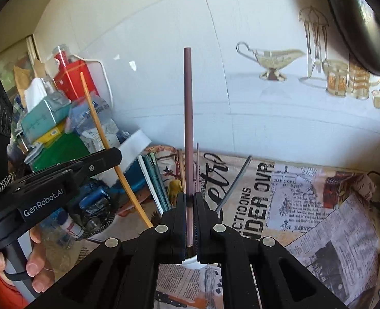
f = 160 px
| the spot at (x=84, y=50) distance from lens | 35 centimeters |
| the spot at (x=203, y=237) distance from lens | 7 centimeters |
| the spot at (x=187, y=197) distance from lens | 13 centimeters |
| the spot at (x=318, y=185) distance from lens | 32 centimeters |
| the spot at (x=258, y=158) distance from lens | 39 centimeters |
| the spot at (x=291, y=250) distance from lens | 23 centimeters |
